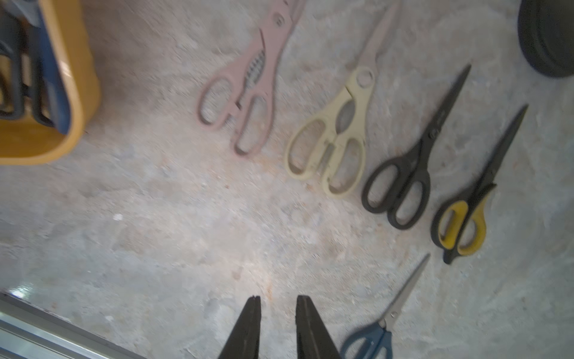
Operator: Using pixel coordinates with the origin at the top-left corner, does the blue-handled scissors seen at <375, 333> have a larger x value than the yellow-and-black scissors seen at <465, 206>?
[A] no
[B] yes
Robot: A
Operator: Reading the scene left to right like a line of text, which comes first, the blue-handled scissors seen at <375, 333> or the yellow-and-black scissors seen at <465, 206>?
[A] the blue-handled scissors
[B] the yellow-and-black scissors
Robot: A
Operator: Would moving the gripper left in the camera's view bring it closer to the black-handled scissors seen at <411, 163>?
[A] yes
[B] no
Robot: B
